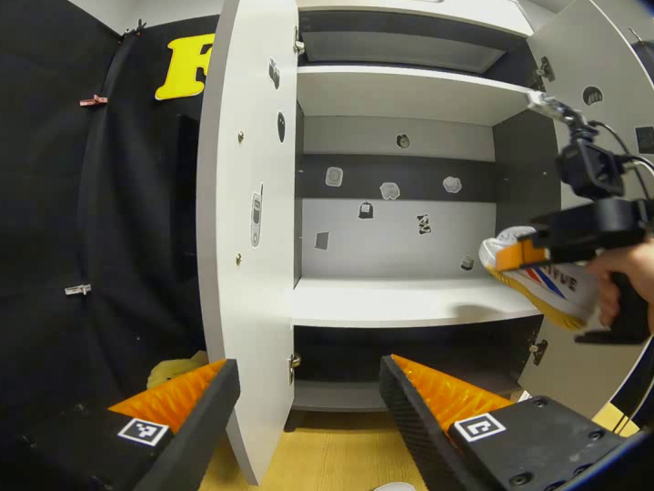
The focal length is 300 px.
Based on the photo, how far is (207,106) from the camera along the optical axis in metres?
0.156

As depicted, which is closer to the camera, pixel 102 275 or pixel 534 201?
pixel 534 201

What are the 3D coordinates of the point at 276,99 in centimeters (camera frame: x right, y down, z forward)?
(-5.5, -18.6, 28.7)

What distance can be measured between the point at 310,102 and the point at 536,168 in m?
0.515

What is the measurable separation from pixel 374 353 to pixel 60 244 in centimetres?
97.1

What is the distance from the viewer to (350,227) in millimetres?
689

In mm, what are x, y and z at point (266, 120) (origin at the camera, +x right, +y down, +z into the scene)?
(-58, -137, 254)

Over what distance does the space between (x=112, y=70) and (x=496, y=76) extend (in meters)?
1.279

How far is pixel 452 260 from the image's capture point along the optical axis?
697 millimetres

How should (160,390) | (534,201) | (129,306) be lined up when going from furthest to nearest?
(129,306), (534,201), (160,390)

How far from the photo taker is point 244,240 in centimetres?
21.9

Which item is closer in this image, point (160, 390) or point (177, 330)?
point (160, 390)

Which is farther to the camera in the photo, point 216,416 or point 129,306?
point 129,306

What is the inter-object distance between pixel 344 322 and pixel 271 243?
221 millimetres

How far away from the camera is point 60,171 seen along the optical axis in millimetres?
585

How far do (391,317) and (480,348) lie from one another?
37.4cm

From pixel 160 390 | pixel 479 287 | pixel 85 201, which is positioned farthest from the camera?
pixel 85 201

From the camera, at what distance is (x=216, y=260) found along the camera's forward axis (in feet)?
0.557

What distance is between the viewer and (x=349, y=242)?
0.695 metres

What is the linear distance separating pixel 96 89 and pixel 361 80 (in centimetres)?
95.0

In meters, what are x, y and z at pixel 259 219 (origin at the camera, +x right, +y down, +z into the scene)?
(-0.061, -0.027, 0.257)

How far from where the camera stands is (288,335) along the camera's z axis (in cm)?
41.6

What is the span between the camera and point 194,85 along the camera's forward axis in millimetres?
752
